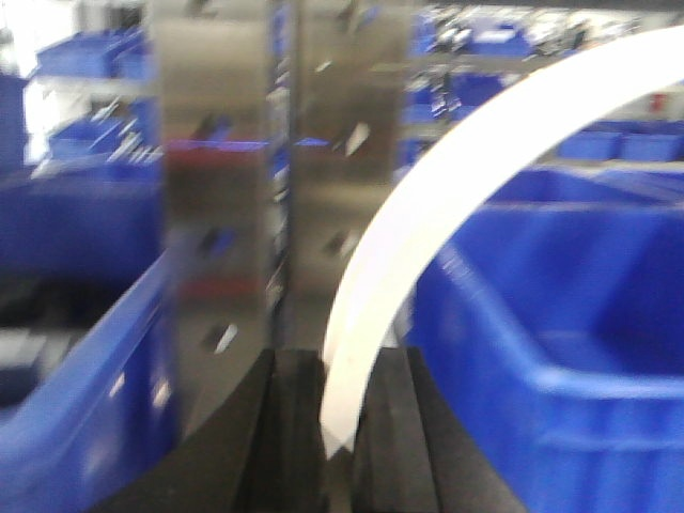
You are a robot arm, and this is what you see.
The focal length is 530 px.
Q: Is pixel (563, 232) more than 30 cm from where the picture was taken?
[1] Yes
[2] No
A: 1
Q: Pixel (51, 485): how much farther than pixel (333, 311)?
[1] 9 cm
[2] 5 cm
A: 1
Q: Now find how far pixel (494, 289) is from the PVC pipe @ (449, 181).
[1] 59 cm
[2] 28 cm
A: 1
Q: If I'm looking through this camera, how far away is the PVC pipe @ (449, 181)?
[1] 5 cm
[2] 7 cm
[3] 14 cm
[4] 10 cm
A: 4
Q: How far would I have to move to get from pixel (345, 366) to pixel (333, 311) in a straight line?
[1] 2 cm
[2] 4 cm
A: 1
